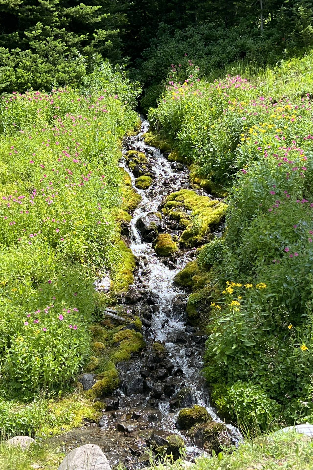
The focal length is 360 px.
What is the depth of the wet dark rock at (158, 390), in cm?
467.6
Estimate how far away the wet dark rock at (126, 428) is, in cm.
416.8
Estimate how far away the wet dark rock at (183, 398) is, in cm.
454.3
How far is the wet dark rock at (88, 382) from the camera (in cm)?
482.0
